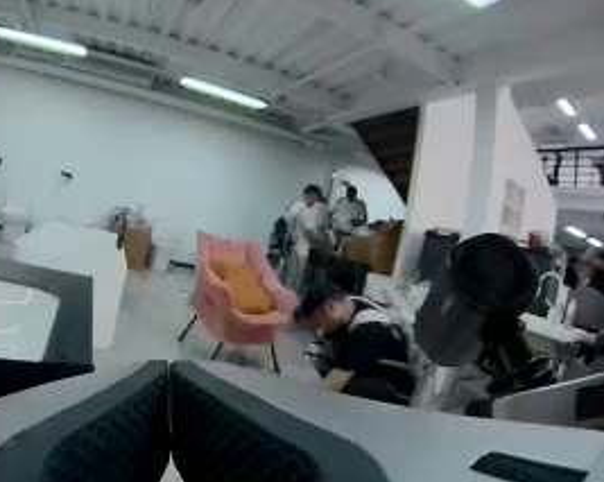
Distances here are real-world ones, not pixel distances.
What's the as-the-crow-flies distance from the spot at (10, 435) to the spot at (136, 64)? 4.95m
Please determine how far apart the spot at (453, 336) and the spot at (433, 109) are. 4.20m
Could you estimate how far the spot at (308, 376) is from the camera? 2.61m
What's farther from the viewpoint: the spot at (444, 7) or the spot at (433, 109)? the spot at (433, 109)
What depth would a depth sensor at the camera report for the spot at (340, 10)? 2.59m
